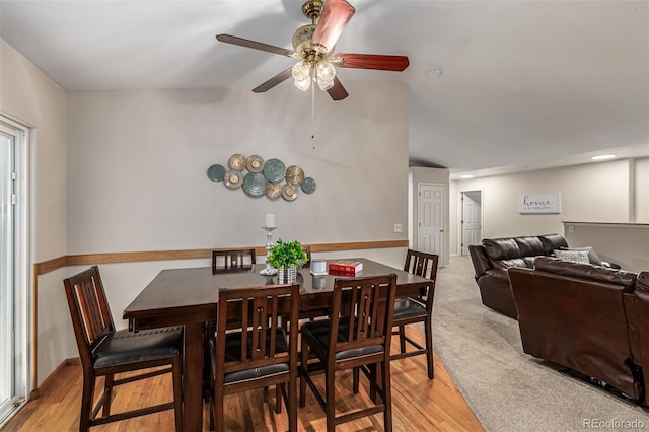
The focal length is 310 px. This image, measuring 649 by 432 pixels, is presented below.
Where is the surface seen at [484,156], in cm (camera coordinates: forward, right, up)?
(572, 297, 110)

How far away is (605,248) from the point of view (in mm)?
5285

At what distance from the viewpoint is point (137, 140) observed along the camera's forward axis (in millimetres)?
2898

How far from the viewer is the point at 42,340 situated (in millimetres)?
2311

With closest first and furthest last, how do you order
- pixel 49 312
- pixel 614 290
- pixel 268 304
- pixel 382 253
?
1. pixel 268 304
2. pixel 614 290
3. pixel 49 312
4. pixel 382 253

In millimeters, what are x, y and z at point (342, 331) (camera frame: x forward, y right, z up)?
(1862, 108, -698)

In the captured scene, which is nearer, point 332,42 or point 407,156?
point 332,42

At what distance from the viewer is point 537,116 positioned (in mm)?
3914

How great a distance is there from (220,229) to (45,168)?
1.42m

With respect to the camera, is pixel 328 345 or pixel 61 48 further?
pixel 61 48

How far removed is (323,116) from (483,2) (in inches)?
70.0

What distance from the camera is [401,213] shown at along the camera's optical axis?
383 cm

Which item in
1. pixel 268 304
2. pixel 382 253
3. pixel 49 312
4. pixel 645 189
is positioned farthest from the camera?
pixel 645 189

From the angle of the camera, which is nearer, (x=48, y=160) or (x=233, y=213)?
(x=48, y=160)

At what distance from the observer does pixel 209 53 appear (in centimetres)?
246

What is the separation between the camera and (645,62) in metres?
2.71

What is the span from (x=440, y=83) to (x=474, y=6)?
1.34 metres

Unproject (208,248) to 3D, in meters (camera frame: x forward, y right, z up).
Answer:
(3.09, -1.17, -0.33)

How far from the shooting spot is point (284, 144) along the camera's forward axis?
3352mm

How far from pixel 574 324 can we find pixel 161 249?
354 centimetres

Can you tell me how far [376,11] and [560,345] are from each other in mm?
2934

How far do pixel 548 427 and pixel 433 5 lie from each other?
291cm

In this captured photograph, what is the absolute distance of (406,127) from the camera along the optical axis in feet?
12.6
